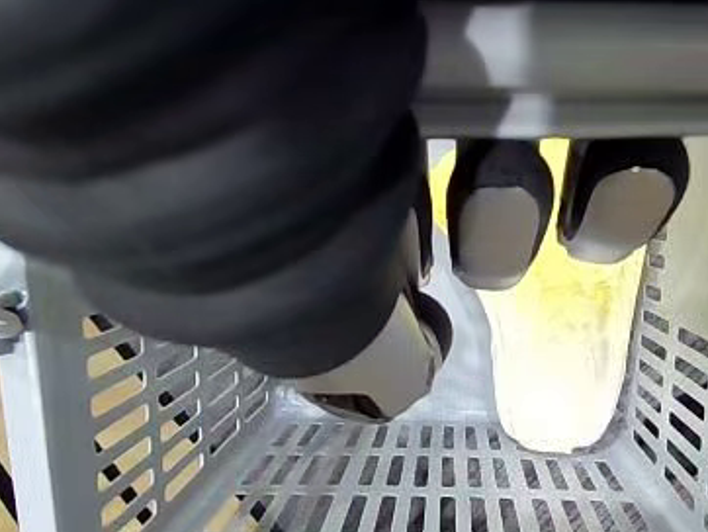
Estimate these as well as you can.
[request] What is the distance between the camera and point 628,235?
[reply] 0.101 m.
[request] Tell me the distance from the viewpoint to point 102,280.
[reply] 0.068 m.
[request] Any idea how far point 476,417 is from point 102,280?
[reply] 0.316 m.
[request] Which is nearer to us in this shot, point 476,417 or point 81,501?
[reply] Point 81,501.
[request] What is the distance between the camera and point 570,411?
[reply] 0.321 m.
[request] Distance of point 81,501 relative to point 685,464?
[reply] 0.249 m.
